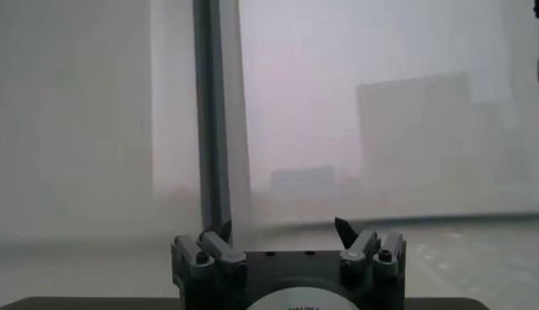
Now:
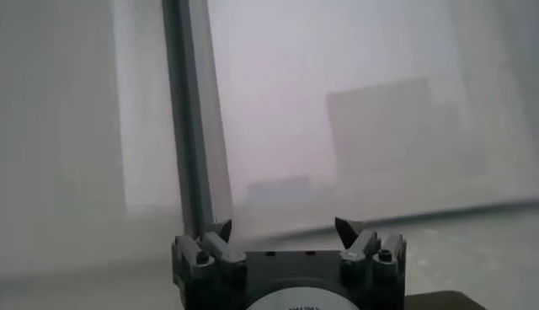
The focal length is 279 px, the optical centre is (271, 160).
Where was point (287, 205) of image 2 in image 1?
[303, 199]
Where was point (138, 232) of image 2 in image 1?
[161, 213]
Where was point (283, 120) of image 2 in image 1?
[305, 115]
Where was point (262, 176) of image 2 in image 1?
[280, 169]
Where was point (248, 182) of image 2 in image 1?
[266, 174]
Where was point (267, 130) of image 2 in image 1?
[289, 125]
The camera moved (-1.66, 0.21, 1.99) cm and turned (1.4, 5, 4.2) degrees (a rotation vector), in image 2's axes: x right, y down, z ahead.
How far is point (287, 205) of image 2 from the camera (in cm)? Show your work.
Same point in image 1: (303, 199)
Lens distortion: small
With the camera's turn undone = (303, 199) rotated by (-1.4, -5, -4.2) degrees = (282, 204)
Shift in x = 282 − 287 = -5 px, too small to triangulate
Depth by eye ≈ 86.5 cm
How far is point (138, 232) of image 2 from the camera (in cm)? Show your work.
Same point in image 1: (161, 213)
Lens distortion: small
With the camera's turn undone = (161, 213) rotated by (-1.4, -5, -4.2) degrees = (136, 232)
Shift in x = 136 − 138 = -2 px, too small to triangulate
Depth by eye ≈ 91.0 cm
